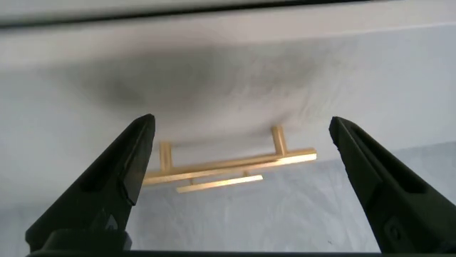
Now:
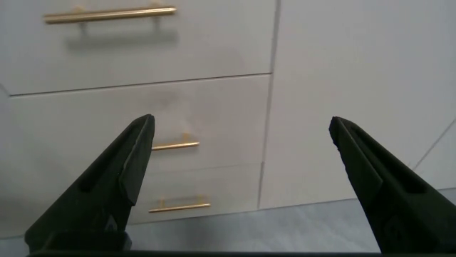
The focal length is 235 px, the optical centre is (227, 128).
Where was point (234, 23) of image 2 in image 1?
out of view
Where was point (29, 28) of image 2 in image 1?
out of view
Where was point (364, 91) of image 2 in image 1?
out of view
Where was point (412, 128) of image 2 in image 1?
out of view
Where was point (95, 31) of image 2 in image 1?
out of view
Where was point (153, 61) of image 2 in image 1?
out of view
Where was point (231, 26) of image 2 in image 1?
out of view
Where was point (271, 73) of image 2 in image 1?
out of view
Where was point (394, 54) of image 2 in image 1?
out of view
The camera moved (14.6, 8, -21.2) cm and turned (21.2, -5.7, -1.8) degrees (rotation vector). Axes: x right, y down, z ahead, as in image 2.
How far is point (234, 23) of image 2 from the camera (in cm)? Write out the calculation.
Same point in image 1: out of view, so can't triangulate
Estimated depth ≈ 33.5 cm
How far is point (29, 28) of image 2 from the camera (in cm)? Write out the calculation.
Same point in image 1: out of view, so can't triangulate
Estimated depth ≈ 30.2 cm
